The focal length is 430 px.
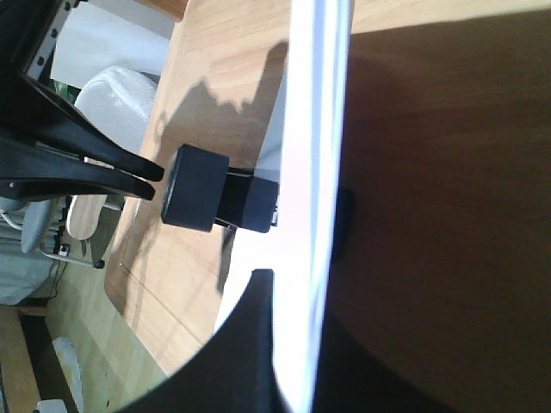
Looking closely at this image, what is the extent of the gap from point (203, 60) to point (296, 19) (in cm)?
31.9

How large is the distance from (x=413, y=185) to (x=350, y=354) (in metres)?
0.123

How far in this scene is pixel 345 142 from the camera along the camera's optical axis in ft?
0.729

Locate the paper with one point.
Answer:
[316, 129]

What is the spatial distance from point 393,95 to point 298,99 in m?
0.134

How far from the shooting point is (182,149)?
0.161 m

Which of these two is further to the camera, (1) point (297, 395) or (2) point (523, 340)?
(2) point (523, 340)

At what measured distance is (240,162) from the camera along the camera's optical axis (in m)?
0.295

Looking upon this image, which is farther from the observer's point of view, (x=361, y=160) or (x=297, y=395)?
(x=361, y=160)

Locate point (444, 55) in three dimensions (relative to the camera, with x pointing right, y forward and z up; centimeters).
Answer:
(7.4, 18.7, 6.0)

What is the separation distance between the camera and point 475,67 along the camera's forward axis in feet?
0.572

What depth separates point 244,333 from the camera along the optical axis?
0.082 m

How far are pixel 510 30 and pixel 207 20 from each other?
291 millimetres

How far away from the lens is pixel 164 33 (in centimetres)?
48.6

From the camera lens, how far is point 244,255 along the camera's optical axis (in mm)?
253

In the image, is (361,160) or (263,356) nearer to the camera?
(263,356)

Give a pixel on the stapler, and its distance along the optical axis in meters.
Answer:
(207, 194), 0.168 meters

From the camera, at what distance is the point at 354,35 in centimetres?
23.7

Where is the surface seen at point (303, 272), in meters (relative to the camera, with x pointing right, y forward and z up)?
(0.005, 0.079, -0.015)
